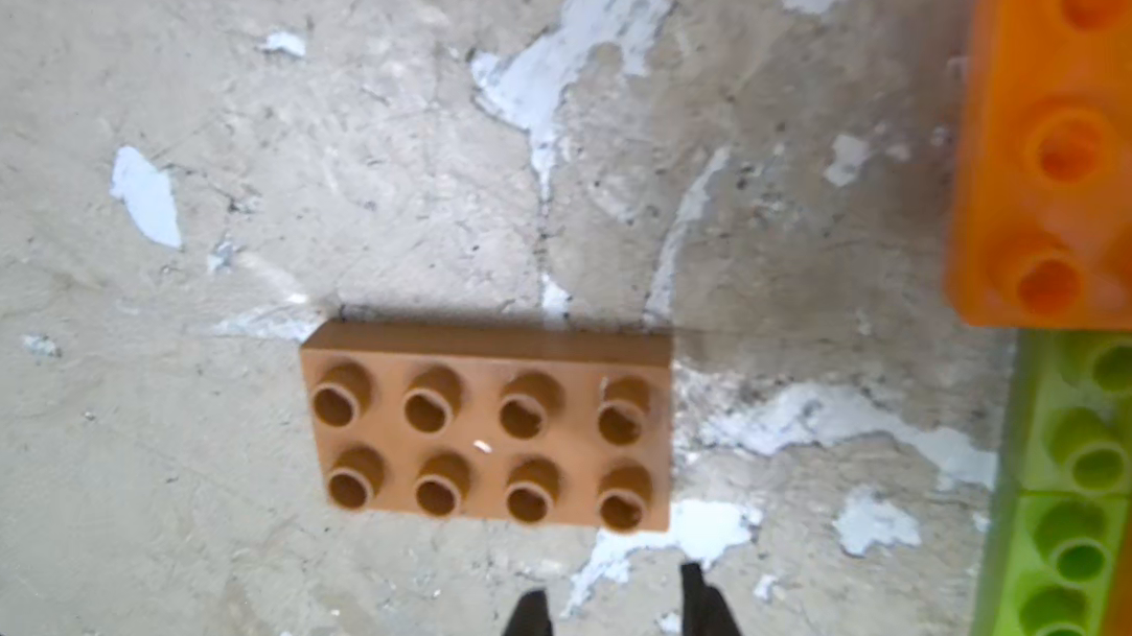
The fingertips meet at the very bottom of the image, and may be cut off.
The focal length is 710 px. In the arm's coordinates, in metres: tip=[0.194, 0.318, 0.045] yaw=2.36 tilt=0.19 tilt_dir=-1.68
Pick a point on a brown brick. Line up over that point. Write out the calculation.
Brown brick: at (488, 433)
Going straight down, the gripper lands at: (635, 499)
Offset right in the image ≈ -0.025 m
Offset up in the image ≈ 0.009 m
Image right, in the arm's axes = (cos(yaw), sin(yaw)) = (cos(2.36), sin(2.36)) = (-0.710, 0.704)
Image up, in the arm's axes = (-sin(yaw), cos(yaw)) = (-0.704, -0.710)
Move = offset right × image right + offset up × image up = -0.025 × (-0.710, 0.704) + 0.009 × (-0.704, -0.710) = (0.011, -0.024) m
New position = tip + move = (0.194, 0.318) + (0.011, -0.024) = (0.205, 0.294) m
Length of the move = √(0.011² + (-0.024)²) = 0.026 m
Already lined up (within 0.02 m)? 0.026 ≥ 0.02, so no
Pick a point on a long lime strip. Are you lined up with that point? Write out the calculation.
Long lime strip: at (1058, 582)
Going straight down, the gripper lands at: (635, 499)
Offset right in the image ≈ 0.068 m
Offset up in the image ≈ -0.007 m
Image right, in the arm's axes = (cos(yaw), sin(yaw)) = (cos(2.36), sin(2.36)) = (-0.710, 0.704)
Image up, in the arm's axes = (-sin(yaw), cos(yaw)) = (-0.704, -0.710)
Move = offset right × image right + offset up × image up = 0.068 × (-0.710, 0.704) + (-0.007) × (-0.704, -0.710) = (-0.043, 0.053) m
New position = tip + move = (0.194, 0.318) + (-0.043, 0.053) = (0.151, 0.371) m
Length of the move = √((-0.043)² + 0.053²) = 0.068 m
Lined up (within 0.02 m)? 0.068 ≥ 0.02, so no
